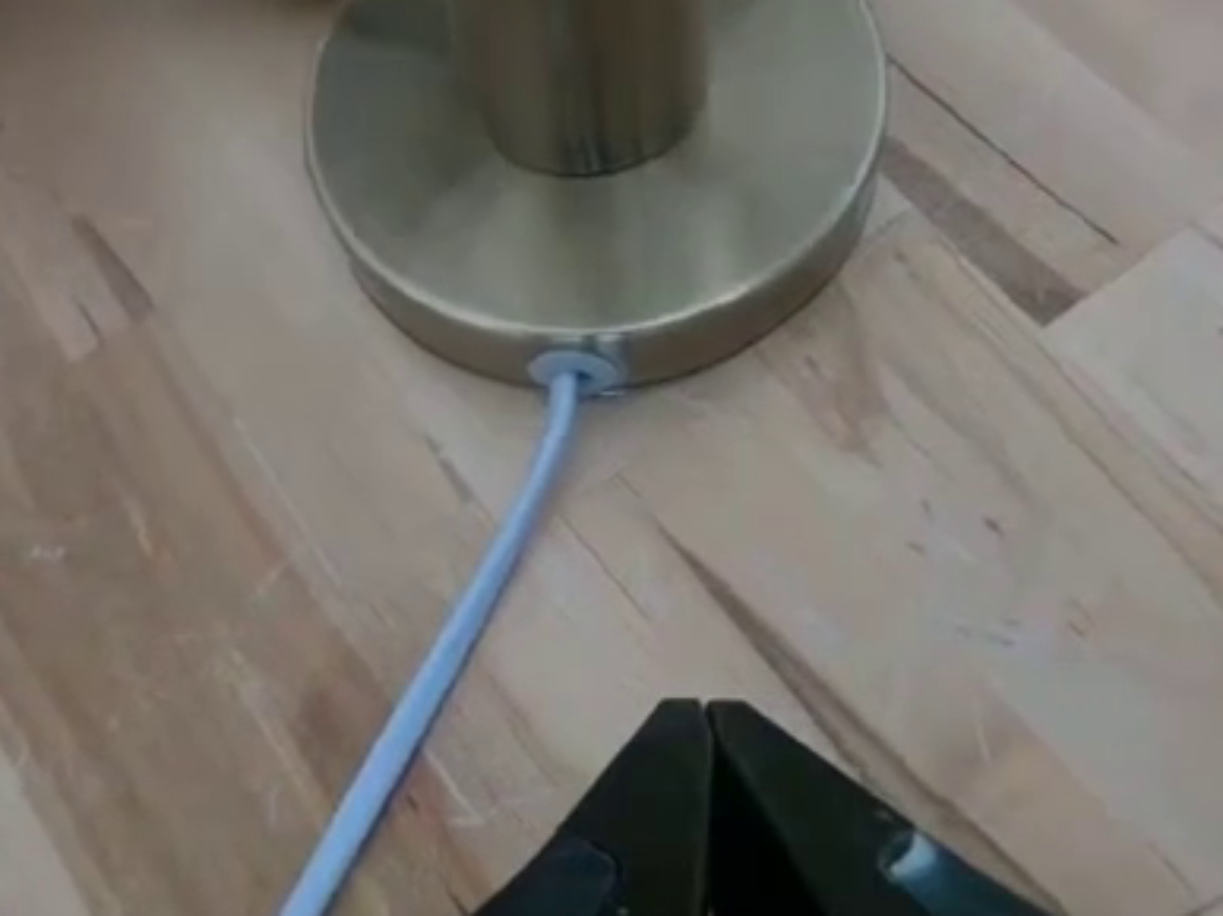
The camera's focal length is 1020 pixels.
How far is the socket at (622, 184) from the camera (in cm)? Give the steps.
Real size: about 8.9 cm
Edge pixels: (317, 184), (870, 184)
Size in the image = 870 - 317 = 553 px
Depth = focal length * real size / size in the image = 1020 * 8.9 / 553 = 16.4 cm
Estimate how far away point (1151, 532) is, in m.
0.149
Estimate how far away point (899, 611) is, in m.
0.149
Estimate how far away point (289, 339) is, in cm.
17.3
